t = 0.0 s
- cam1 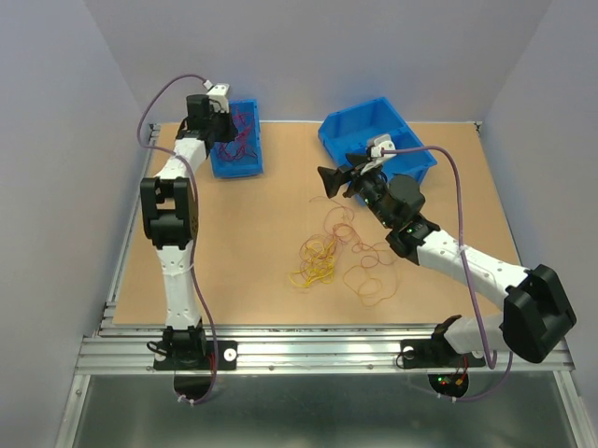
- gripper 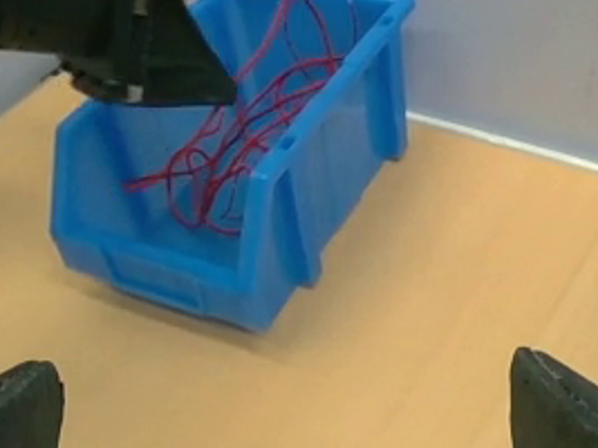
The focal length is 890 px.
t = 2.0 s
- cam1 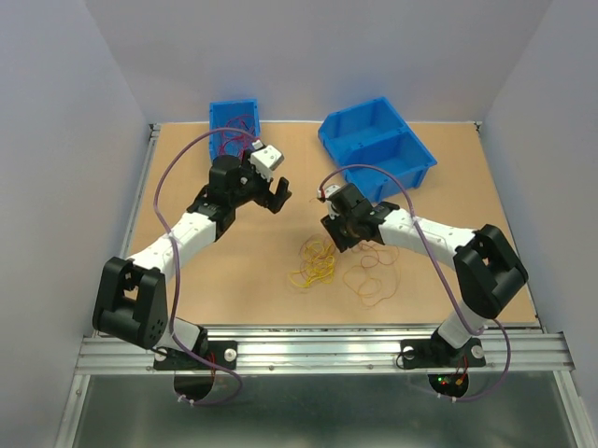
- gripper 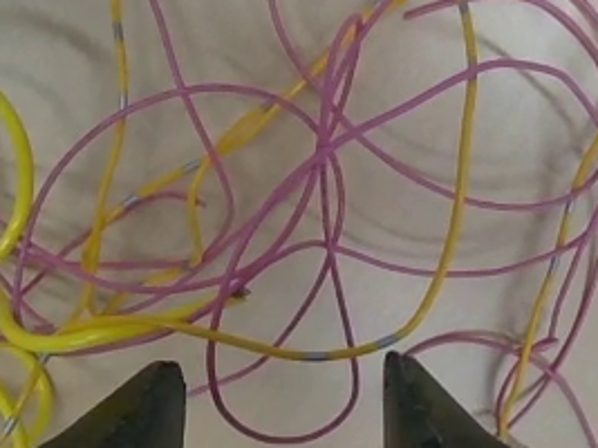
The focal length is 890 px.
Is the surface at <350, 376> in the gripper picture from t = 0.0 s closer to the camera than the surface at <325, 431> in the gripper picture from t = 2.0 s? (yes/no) no
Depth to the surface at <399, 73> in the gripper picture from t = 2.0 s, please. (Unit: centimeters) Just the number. 18.3
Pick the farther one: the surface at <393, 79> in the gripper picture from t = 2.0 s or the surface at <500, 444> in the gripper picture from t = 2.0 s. surface at <393, 79> in the gripper picture from t = 2.0 s
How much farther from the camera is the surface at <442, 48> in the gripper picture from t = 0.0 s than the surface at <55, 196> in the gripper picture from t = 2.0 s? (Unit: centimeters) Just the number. 44.8
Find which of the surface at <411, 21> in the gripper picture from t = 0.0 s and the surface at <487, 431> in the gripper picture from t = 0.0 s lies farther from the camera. surface at <411, 21> in the gripper picture from t = 0.0 s
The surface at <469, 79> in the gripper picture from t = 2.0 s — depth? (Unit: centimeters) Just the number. 18.4
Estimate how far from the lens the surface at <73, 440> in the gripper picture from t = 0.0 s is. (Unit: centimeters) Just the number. 50.3
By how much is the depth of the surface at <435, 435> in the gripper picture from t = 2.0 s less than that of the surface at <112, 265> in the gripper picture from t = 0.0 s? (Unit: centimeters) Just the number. 44.2
